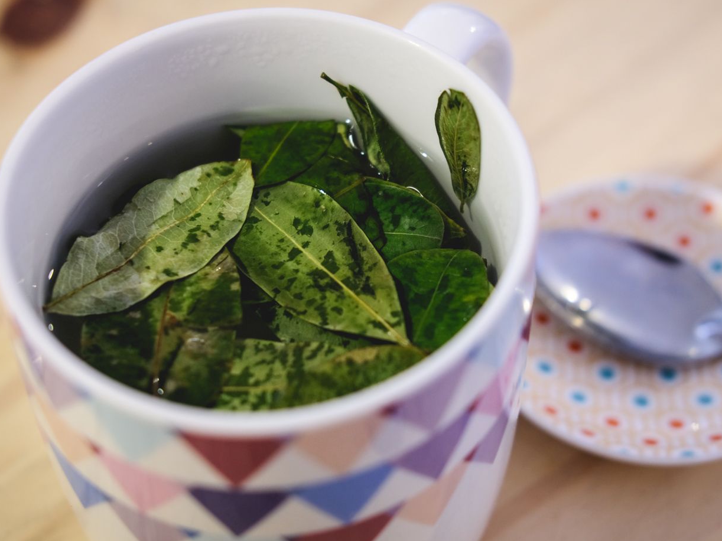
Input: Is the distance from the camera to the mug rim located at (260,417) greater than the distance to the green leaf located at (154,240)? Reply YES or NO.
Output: NO.
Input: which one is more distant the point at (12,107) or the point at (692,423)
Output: point at (12,107)
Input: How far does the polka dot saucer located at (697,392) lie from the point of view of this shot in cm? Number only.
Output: 28.9
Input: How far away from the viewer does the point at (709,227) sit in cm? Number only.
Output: 31.8
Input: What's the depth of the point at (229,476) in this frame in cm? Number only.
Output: 17.7
